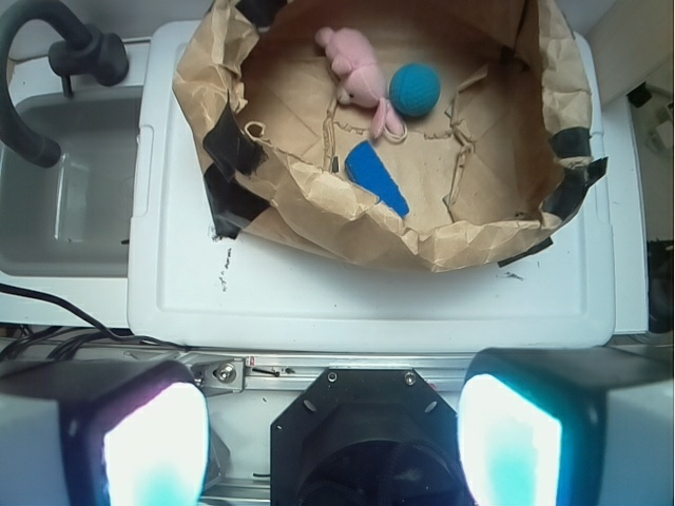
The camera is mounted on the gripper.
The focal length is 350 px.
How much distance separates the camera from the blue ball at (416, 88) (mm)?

266 millimetres

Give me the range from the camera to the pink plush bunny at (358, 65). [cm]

27.3 centimetres

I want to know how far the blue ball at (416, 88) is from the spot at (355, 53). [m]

0.056 metres

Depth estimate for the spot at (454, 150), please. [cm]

28.2 centimetres

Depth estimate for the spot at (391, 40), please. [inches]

11.3 inches

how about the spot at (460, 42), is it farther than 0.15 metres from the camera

yes

